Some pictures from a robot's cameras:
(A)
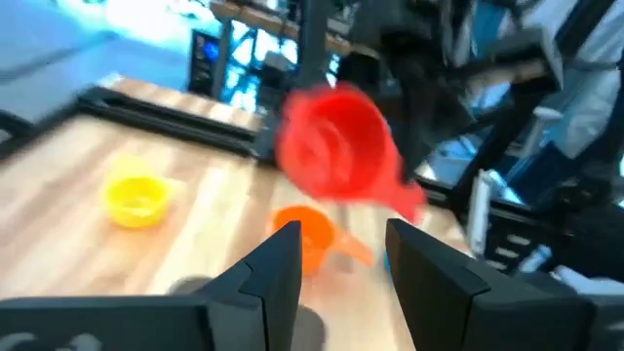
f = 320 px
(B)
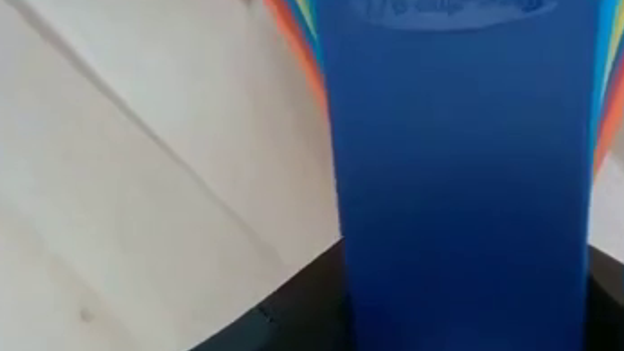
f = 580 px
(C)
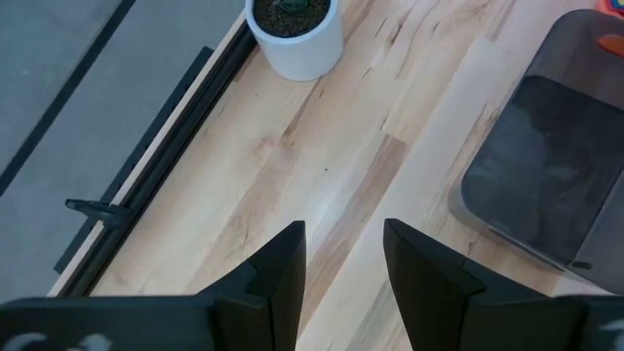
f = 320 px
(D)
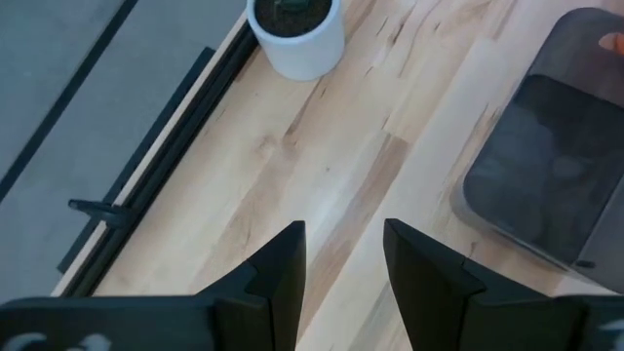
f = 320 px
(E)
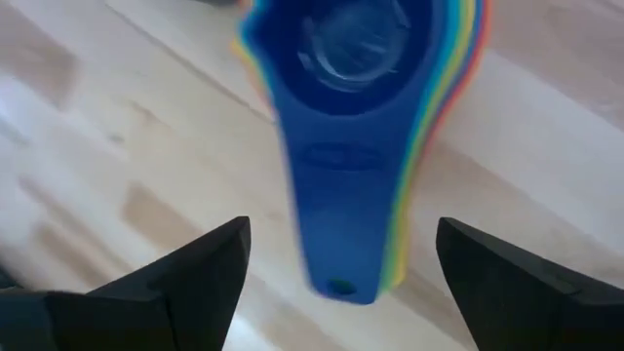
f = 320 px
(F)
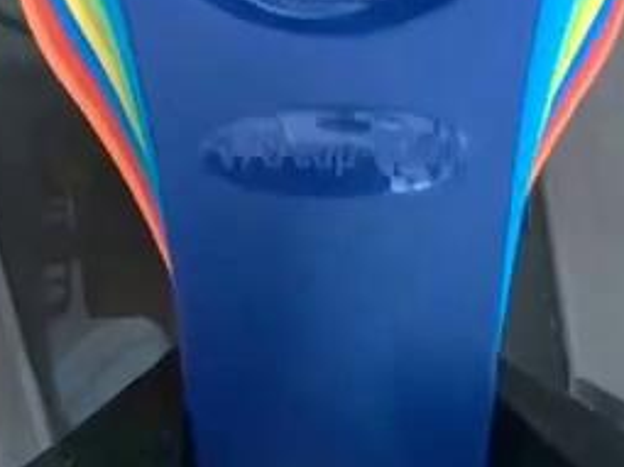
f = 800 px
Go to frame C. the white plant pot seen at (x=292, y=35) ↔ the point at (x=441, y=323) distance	0.303 meters
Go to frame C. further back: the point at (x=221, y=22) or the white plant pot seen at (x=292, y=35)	the point at (x=221, y=22)
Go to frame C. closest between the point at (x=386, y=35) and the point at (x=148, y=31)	the point at (x=386, y=35)
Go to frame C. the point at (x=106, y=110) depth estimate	1.548 meters
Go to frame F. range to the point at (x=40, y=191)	0.164 meters
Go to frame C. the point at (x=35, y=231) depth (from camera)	1.446 meters
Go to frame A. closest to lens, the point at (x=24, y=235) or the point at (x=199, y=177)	the point at (x=24, y=235)
